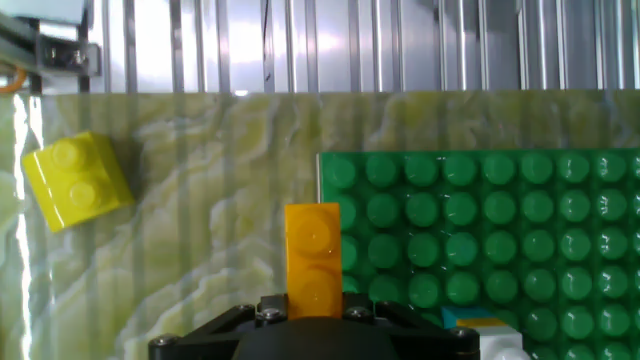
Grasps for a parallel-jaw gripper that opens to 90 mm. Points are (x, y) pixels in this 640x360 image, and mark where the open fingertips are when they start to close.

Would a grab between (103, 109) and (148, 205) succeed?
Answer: No

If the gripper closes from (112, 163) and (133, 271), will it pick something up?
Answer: No

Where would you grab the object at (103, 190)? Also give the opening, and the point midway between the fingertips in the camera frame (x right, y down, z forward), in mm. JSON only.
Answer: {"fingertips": [[47, 138], [102, 225]], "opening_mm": 82, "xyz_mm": [-199, 5, 364]}

